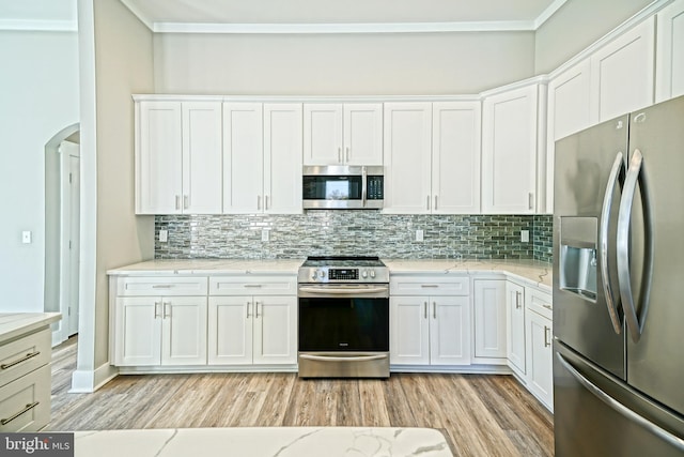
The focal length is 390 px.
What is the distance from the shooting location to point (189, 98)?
3.63 metres

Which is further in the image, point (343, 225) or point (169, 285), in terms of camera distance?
point (343, 225)

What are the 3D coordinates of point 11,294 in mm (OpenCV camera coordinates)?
(-3436, 688, 4012)

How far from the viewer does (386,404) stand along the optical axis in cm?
284

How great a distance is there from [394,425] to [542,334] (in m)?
1.20

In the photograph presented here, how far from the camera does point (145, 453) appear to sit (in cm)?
74

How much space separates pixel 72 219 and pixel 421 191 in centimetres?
386

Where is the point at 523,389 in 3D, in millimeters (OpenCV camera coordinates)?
(1449, 1283, 3090)

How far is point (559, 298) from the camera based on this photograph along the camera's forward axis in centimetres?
187

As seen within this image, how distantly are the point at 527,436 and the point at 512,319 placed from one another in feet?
3.17

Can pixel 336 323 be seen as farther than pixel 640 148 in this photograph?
Yes

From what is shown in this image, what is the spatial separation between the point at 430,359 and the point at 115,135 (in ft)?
10.9

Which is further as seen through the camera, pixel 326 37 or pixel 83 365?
pixel 326 37

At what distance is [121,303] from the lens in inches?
128

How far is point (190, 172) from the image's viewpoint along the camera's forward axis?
3668 millimetres

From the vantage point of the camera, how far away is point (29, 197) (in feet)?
13.1

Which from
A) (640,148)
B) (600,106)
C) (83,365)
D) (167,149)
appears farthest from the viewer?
(167,149)

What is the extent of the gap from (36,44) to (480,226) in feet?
16.0

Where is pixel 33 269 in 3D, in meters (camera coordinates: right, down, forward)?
(-3.20, 0.42, 4.01)

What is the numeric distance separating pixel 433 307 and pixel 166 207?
263 centimetres

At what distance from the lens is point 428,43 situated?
3953mm

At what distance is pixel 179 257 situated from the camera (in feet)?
13.1

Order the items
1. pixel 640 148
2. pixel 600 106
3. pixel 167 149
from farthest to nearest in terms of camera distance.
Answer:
pixel 167 149 > pixel 600 106 > pixel 640 148
